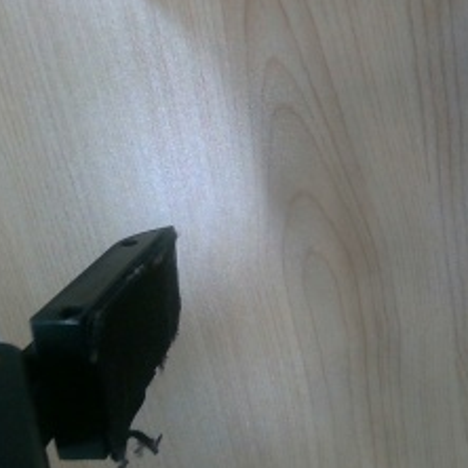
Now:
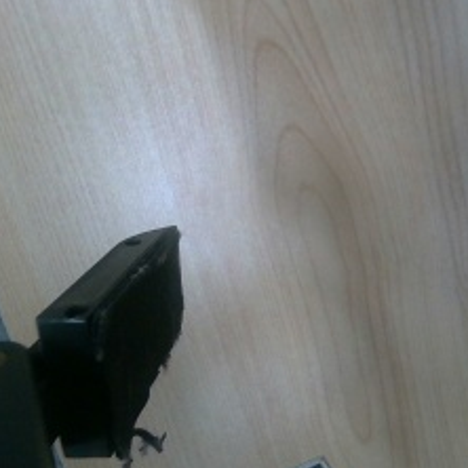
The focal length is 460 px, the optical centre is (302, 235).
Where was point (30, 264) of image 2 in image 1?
[24, 306]
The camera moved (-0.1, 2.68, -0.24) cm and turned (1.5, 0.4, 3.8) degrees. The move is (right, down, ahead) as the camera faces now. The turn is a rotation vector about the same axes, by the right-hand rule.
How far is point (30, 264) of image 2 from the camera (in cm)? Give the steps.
Match in image 1: (24, 306)
Lens distortion: small
Without the rotation = (24, 306) rotated by (-1.5, -0.4, -3.8) degrees = (24, 337)
Parallax in y = 337 - 264 = 73 px
Pixels from centre = 337 - 235 = 102 px
Depth = (focal length * move down - pixels from centre * move ahead) / parallax = (460 * 2.68 - 102 * (-0.24)) / 73 = (1232.8 - (-24.48)) / 73 = 1257.28 / 73 = 17.2 cm
